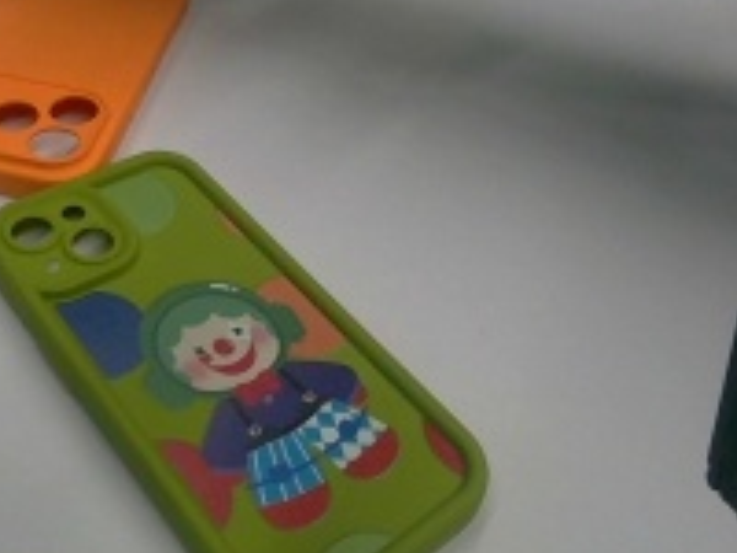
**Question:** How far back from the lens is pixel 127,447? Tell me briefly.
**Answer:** Maybe 191 mm.

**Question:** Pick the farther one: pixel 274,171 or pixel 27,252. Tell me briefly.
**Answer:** Pixel 274,171, I'd say.

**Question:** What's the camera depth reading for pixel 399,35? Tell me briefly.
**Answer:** Looks like 370 mm.

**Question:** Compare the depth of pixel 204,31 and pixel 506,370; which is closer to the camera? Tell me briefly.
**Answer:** Pixel 506,370, by the look of it.

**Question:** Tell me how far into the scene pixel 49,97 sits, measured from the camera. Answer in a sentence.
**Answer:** I'd estimate 268 mm.

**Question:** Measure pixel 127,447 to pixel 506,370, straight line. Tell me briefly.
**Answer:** ~117 mm

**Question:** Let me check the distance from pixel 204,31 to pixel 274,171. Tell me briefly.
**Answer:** roughly 93 mm

